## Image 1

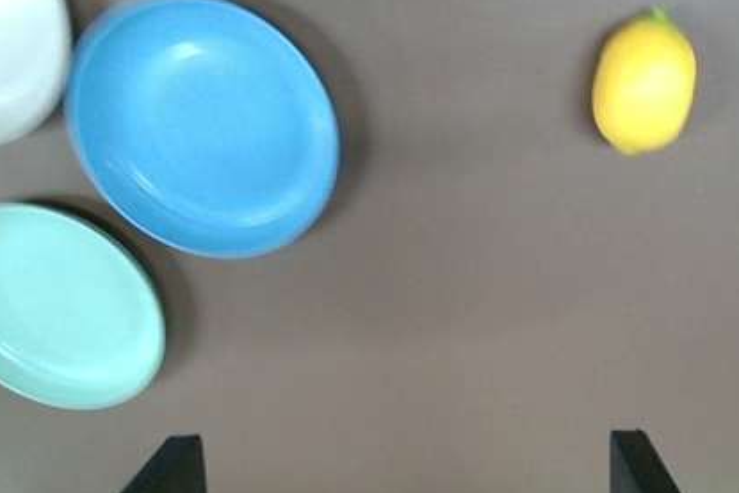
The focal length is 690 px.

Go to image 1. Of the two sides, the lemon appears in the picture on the right.
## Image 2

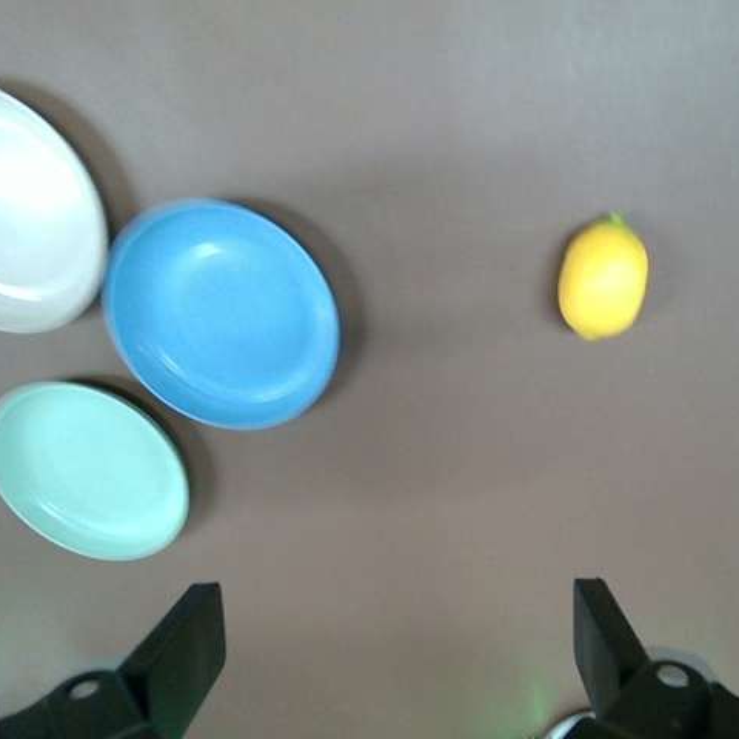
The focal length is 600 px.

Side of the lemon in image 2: right.
